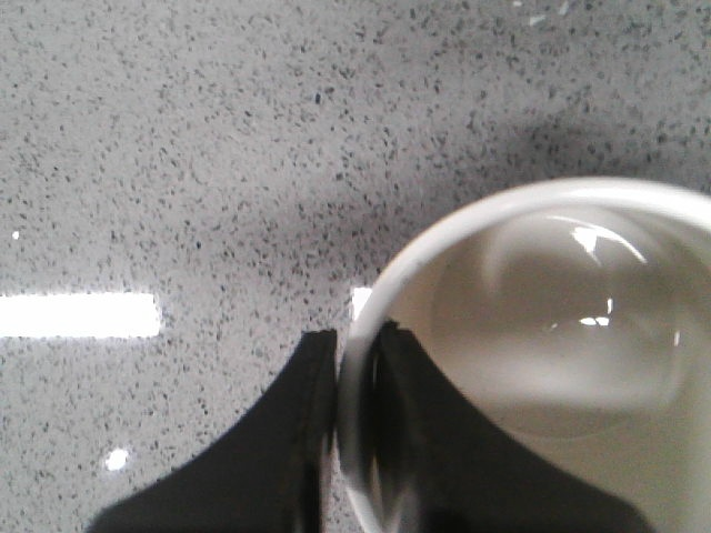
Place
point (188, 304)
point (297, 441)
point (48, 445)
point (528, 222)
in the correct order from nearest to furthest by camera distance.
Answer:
point (297, 441)
point (528, 222)
point (188, 304)
point (48, 445)

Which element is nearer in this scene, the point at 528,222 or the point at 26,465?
the point at 528,222

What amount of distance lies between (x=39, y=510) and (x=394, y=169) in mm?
220

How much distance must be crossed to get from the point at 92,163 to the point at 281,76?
8.7 centimetres

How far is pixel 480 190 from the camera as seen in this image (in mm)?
183

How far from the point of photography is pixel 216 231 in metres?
0.209

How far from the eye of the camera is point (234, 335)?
0.212 meters

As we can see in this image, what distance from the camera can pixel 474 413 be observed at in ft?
0.266

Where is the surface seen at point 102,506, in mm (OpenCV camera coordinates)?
(-109, 114, 235)

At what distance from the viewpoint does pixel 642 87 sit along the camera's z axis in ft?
0.552

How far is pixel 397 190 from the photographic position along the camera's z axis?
19.0 centimetres

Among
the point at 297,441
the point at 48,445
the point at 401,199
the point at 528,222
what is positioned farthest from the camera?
the point at 48,445

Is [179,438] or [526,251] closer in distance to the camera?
[526,251]

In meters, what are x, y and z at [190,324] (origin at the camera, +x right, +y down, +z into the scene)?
(-0.066, 0.033, 0.216)

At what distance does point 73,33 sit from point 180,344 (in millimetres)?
130

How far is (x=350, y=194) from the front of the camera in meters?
0.195

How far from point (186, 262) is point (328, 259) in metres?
0.058

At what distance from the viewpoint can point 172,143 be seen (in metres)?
0.211

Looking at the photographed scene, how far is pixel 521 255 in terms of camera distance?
17.3 centimetres

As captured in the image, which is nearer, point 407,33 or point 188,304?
point 407,33

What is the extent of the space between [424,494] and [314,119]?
0.499 ft

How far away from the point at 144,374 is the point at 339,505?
3.67 inches

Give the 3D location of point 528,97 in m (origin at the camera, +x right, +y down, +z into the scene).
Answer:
(0.055, -0.047, 0.177)
